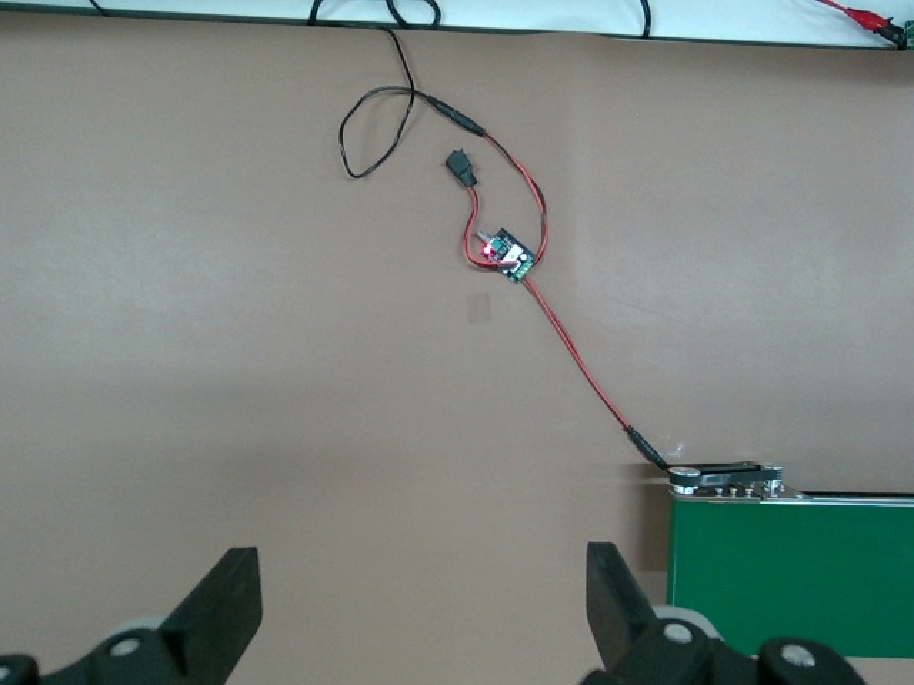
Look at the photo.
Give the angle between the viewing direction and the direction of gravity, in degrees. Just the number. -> 2
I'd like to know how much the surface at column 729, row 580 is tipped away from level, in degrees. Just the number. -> 2
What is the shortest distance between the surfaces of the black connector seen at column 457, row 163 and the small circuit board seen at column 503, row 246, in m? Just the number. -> 0.052
